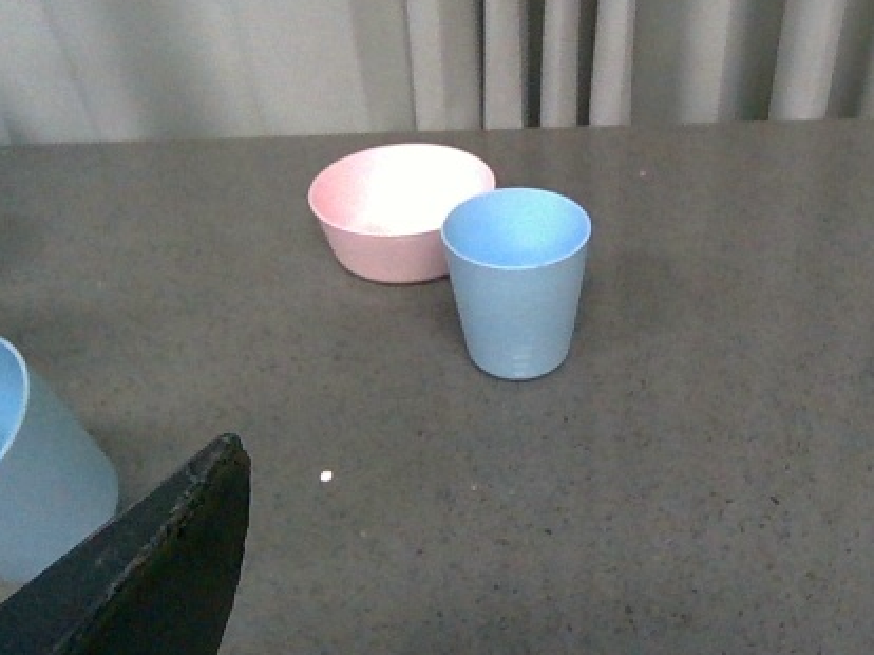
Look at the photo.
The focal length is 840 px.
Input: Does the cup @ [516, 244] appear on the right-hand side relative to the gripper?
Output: no
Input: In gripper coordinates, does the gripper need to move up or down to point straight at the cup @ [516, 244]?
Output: down
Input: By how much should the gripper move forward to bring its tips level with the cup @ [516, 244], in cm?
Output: 33.6 centimetres
